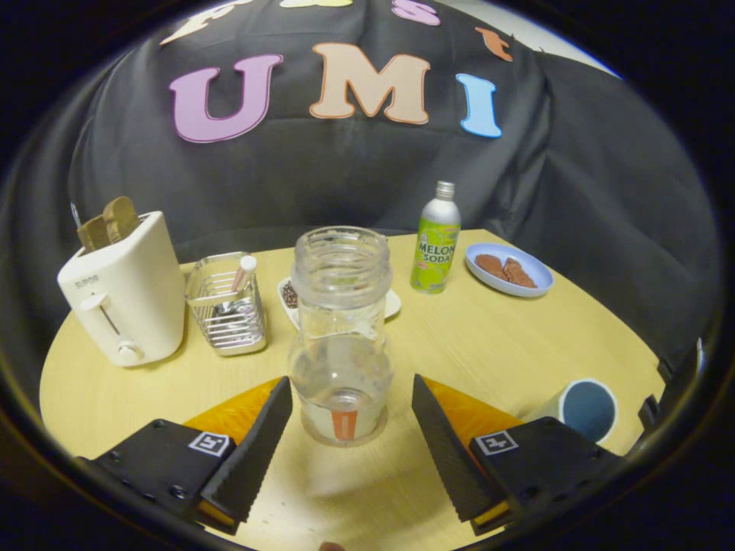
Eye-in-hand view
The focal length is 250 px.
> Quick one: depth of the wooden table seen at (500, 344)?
27.8 centimeters
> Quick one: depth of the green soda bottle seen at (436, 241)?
33.8 centimeters
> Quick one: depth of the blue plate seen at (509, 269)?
42.8 centimeters
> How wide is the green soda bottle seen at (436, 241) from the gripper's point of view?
5.8 centimeters
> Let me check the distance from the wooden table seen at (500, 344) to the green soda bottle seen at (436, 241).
18.4 centimeters
